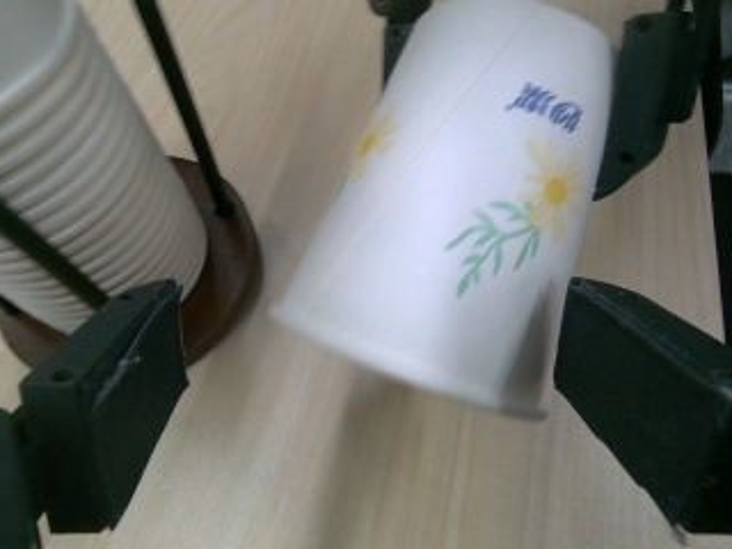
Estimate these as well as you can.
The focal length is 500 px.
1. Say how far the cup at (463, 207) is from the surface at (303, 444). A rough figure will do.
approximately 4 inches
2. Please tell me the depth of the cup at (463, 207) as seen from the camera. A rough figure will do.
approximately 4 inches
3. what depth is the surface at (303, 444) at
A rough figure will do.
approximately 7 inches
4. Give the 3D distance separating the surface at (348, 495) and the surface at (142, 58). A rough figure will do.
approximately 10 inches
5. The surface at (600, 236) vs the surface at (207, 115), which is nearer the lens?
the surface at (600, 236)
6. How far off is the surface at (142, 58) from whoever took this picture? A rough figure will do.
approximately 11 inches
